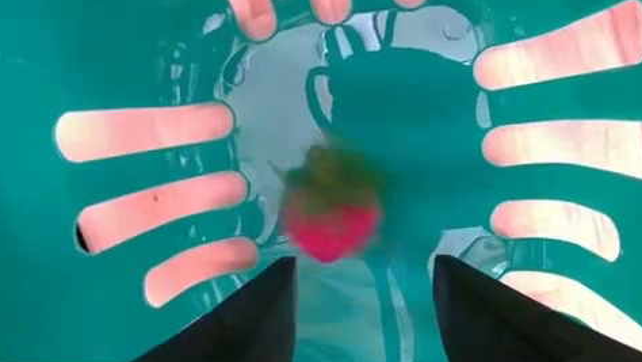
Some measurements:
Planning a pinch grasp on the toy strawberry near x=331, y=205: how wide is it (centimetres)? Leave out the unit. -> 3.7
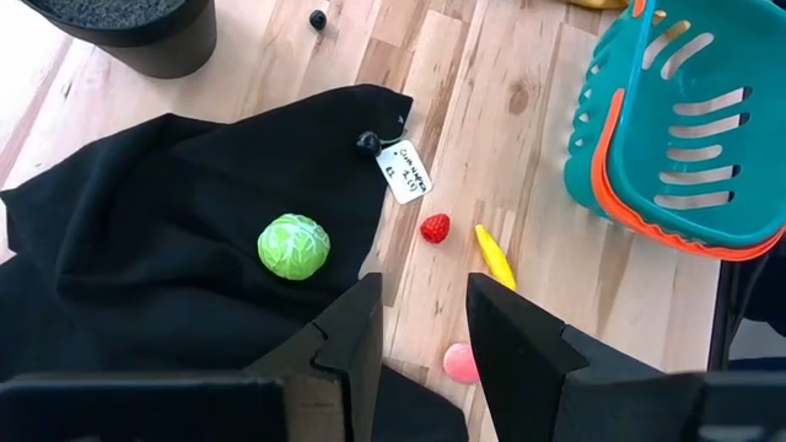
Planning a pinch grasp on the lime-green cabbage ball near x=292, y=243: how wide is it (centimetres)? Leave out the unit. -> 4.8
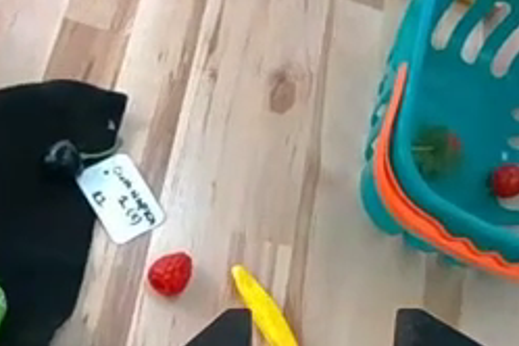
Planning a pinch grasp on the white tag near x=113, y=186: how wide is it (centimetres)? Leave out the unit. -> 3.4
